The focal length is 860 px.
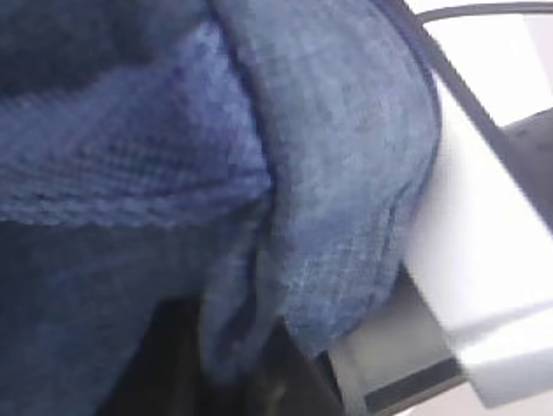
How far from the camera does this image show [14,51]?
0.333ft

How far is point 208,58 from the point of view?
0.303ft

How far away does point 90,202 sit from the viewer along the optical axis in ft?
0.327

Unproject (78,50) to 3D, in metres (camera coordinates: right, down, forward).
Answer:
(-0.024, -0.019, 0.100)

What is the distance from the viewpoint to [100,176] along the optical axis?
9.8cm

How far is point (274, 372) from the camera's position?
3.82 inches

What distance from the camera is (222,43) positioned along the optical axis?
92 mm

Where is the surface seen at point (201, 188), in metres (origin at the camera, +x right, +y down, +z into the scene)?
(-0.008, -0.002, 0.096)

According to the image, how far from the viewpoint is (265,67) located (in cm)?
9.4

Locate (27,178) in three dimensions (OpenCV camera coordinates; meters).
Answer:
(-0.029, -0.003, 0.100)

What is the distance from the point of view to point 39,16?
99mm

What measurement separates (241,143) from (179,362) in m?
0.026

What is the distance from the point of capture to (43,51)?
10.1 centimetres
